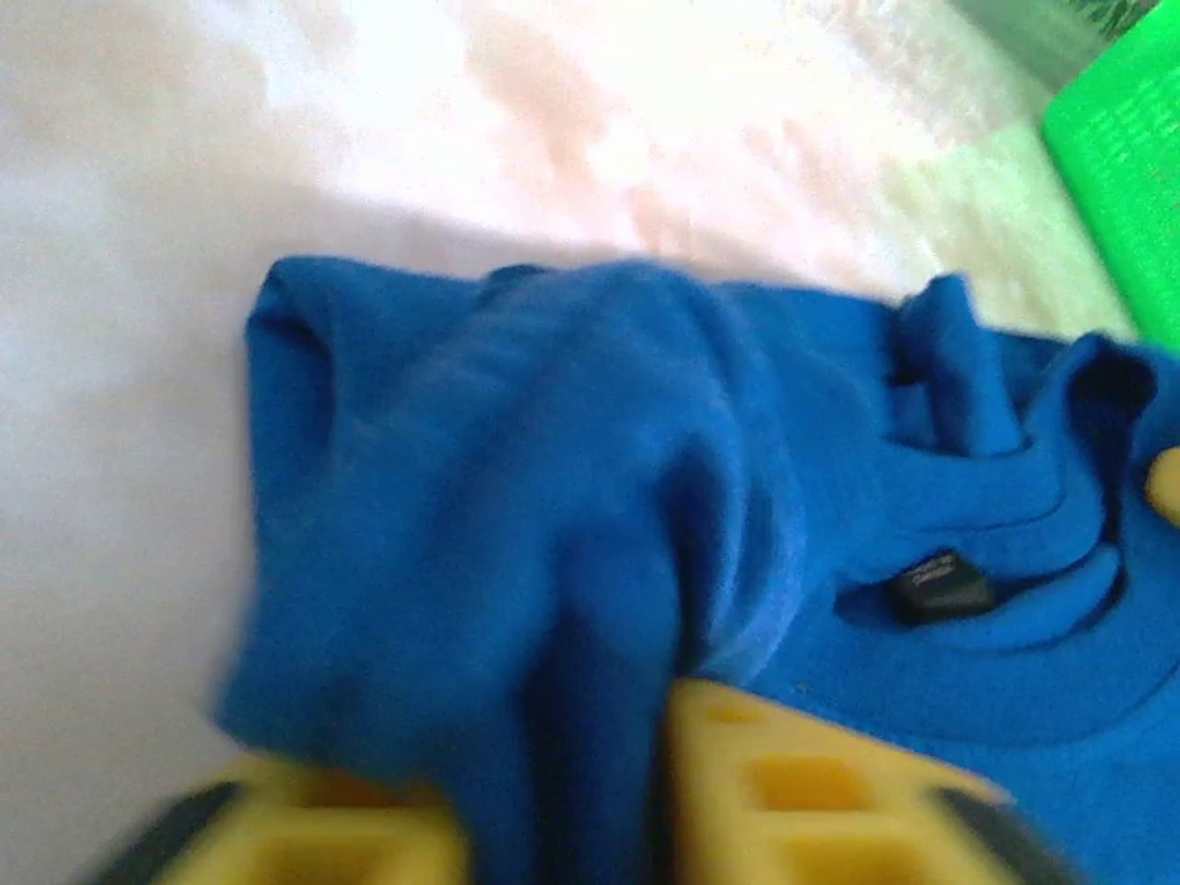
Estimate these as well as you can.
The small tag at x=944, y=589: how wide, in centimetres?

1.3 centimetres

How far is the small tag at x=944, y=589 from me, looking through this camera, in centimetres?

15.5 centimetres

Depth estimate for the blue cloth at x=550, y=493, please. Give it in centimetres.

8.3 centimetres

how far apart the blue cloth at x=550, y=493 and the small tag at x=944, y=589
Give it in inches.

4.4 inches

